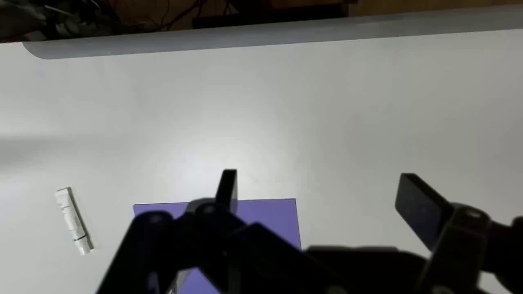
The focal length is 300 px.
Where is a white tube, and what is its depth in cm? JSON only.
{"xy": [62, 194], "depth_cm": 61.7}
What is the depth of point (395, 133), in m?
0.490
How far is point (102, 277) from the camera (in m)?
0.658
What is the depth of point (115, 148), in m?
0.579
